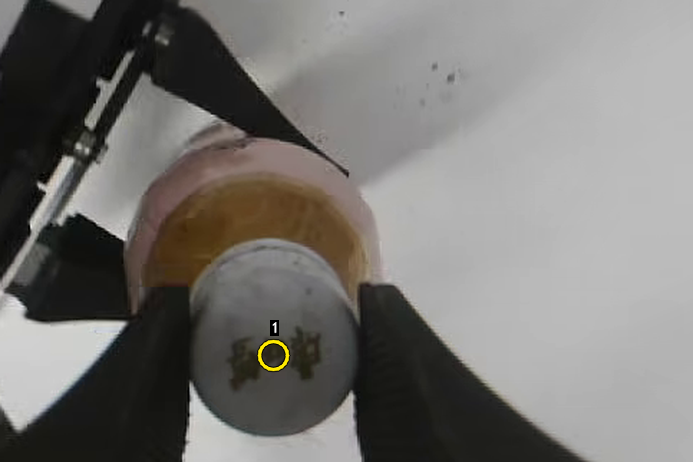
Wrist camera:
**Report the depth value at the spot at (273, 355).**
About 0.110 m

